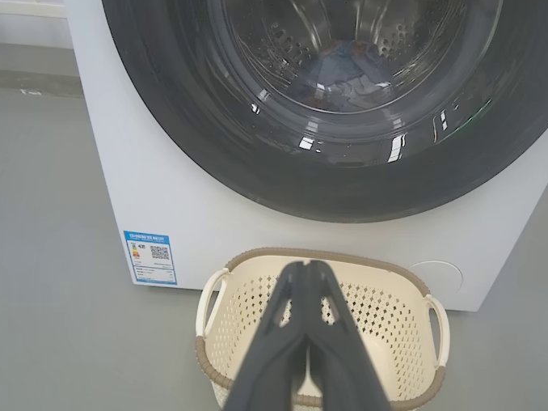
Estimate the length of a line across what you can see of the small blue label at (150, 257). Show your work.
Actual span ≈ 6.5 cm
Endpoints: (130, 261), (171, 254)
Span in the image = √((171 - 130)² + (261 - 254)²) = 42 px
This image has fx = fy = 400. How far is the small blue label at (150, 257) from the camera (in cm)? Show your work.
Depth = focal length × actual span / span in the image = 400 × 6.5 / 42 = 61.9 cm
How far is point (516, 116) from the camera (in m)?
0.40
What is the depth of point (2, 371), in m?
0.50
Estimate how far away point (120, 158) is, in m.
0.48
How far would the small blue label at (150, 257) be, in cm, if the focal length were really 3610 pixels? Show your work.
Depth = focal length × actual span / span in the image = 3610 × 6.5 / 42 = 558.7 cm
